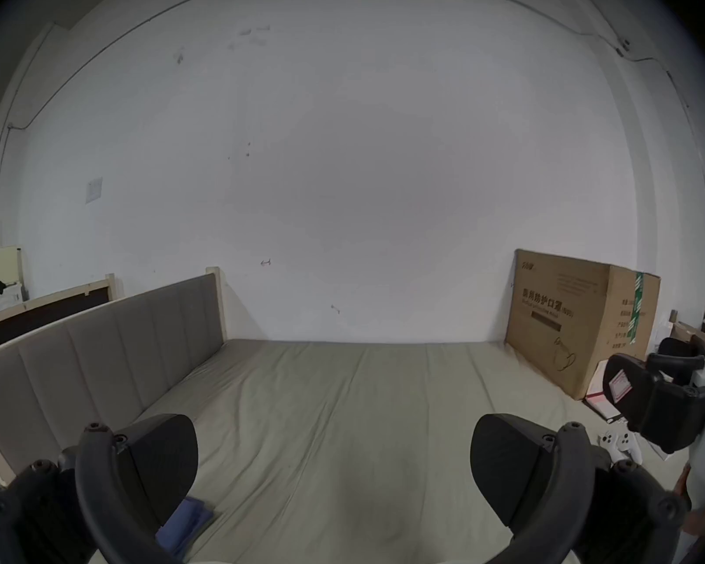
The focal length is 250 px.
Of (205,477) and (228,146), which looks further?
(228,146)

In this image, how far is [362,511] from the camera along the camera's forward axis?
1.098 ft

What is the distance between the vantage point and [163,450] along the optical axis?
0.163 feet

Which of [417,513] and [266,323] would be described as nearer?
[417,513]

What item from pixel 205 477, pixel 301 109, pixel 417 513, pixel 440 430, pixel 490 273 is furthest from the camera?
pixel 490 273

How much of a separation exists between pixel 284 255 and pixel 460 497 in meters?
1.113

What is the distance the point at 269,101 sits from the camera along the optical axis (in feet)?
3.293

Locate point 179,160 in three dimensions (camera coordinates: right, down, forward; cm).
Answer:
(-91.9, -69.1, 104.1)

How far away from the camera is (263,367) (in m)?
0.904

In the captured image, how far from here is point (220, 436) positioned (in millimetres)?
500

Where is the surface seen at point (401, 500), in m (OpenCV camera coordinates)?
(0.107, 0.428, 0.359)

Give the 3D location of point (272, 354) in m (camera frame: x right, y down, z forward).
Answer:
(-0.352, 0.319, 1.030)

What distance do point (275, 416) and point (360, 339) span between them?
64.7 centimetres

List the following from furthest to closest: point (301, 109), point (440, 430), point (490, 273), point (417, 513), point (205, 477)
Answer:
1. point (490, 273)
2. point (301, 109)
3. point (440, 430)
4. point (205, 477)
5. point (417, 513)

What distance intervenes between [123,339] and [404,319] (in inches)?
45.09

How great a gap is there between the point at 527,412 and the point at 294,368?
2.798ft

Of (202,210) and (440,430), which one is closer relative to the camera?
(440,430)

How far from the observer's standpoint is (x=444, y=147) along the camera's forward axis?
105.2 centimetres

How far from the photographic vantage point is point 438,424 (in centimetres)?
59.4

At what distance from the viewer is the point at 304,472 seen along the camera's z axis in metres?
0.428

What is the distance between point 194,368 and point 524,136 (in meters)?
1.981

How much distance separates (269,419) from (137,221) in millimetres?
1378

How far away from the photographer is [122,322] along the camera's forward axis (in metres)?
0.501
